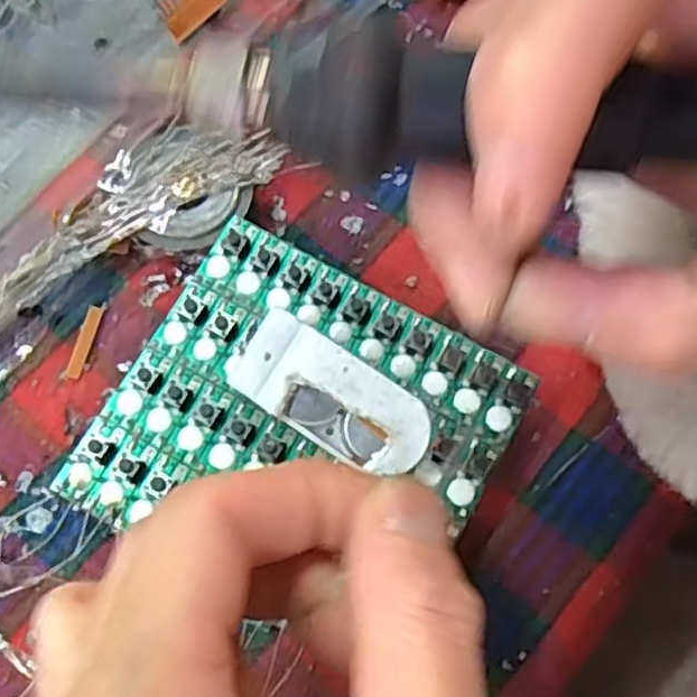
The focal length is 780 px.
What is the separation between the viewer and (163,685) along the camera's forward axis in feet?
0.296

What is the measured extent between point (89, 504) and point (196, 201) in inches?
3.52

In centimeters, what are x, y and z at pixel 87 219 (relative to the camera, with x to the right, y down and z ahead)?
(-7.3, -3.6, 21.9)

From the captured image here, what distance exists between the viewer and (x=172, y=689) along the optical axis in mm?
90

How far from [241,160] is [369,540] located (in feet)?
0.470

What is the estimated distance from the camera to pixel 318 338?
7.62 inches

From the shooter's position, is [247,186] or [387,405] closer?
[387,405]

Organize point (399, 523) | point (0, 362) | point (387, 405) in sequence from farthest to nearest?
point (0, 362) → point (387, 405) → point (399, 523)

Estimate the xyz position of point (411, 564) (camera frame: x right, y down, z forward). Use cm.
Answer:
(0.9, 3.1, 11.0)

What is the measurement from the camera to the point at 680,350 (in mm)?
121

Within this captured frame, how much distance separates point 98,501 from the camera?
0.191m

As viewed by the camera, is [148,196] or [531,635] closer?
[531,635]

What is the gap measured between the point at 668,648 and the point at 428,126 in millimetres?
241

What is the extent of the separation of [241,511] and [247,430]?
7.9cm

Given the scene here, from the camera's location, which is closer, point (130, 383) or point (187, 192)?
point (130, 383)

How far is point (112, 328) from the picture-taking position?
8.74 inches

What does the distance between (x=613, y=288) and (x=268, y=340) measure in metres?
0.096

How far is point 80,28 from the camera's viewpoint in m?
0.259

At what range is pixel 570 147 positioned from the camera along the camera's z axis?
9.9 centimetres

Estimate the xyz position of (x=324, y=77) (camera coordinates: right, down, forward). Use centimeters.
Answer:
(-0.3, -3.6, 10.8)

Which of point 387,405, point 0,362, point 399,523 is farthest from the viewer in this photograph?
point 0,362

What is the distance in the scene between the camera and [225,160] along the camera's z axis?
0.227 metres

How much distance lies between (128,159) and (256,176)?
3.8cm
